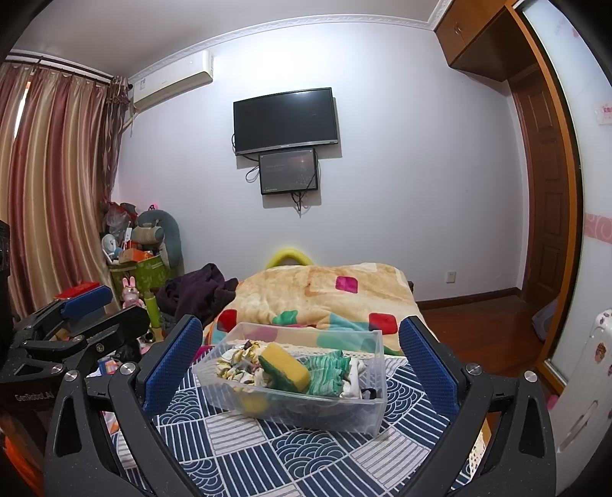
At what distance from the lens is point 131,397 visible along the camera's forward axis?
6.3 cm

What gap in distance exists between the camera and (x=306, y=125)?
1440mm

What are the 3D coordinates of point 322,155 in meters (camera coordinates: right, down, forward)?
(0.162, -0.686, 1.536)

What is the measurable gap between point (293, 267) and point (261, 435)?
2.637 ft

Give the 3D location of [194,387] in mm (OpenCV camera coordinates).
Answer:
(-177, 226, 325)

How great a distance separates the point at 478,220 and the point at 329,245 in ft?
4.084

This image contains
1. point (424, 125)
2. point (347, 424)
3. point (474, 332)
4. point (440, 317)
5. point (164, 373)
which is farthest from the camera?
point (440, 317)

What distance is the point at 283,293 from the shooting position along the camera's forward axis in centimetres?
86.6

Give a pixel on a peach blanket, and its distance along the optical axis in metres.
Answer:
[329,290], 0.833 metres

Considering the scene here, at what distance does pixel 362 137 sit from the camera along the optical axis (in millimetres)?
1471

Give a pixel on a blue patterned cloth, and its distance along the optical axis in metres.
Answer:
[290,451], 0.216 metres

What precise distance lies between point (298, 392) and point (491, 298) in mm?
2206

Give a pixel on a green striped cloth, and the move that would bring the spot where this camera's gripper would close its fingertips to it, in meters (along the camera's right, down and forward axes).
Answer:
(329,369), offset (0.035, 0.103, 0.133)

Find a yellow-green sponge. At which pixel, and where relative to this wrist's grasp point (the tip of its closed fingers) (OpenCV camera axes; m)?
[284,367], offset (-0.018, 0.097, 0.127)

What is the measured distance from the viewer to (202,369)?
11.42 inches

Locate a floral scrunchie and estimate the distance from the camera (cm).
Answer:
(235, 363), 30.3 cm

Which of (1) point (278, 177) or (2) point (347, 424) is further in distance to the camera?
(1) point (278, 177)

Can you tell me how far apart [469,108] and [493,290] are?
159.1 cm

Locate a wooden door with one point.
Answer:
(543, 198)

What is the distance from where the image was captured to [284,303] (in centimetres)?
81.0

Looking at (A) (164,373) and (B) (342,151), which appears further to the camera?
(B) (342,151)

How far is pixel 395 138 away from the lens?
4.716 ft

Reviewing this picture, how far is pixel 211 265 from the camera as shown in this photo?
3.380ft
